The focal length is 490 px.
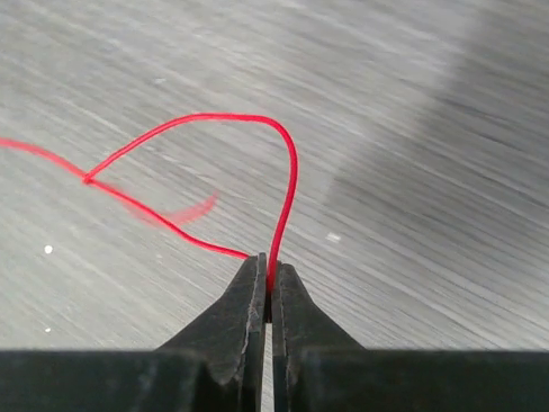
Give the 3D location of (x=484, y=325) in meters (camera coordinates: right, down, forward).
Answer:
(0.073, 0.042, 0.168)

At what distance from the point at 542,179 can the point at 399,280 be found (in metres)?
0.059

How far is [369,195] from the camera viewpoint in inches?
6.77

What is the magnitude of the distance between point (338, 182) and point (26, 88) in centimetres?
16.3

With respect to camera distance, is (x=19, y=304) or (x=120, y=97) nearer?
(x=120, y=97)

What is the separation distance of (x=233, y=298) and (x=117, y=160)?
0.140m

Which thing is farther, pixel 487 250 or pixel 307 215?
pixel 307 215

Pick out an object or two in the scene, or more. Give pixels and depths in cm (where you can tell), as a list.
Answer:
- grey wood-grain tabletop [496,45]: 13.9 cm
- red cable [226,115]

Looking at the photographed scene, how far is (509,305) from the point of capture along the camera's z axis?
16.1 centimetres

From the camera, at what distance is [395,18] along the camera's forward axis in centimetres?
14.9

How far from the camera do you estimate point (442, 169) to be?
0.157m

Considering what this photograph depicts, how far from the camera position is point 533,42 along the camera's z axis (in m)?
0.134

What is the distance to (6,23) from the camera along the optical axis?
0.750 feet

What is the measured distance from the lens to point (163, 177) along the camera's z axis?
0.214 metres

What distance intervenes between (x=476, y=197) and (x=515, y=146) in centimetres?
2.0

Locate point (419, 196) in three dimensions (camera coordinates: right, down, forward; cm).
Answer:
(4.9, -0.3, 16.4)

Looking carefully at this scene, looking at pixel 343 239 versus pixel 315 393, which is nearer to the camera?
pixel 315 393

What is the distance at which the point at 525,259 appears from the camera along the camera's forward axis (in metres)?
0.154
